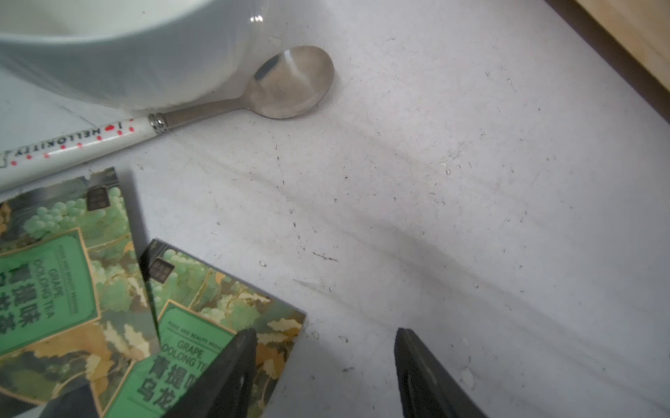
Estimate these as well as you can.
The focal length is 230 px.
In which direction, rightward or leftward from the camera, would a sideways sweep of the spoon located at [291, 82] bring it into contact with the Grape Oolong packet located at [77, 327]?
Leftward

Viewed upside down, would the spoon located at [291, 82] look lower in the photo than the Grape Oolong packet located at [77, 327]?
Yes

After a top-bottom mirror of this image, would the Grape Oolong packet located at [77, 327] sit in the left or right half?
Left

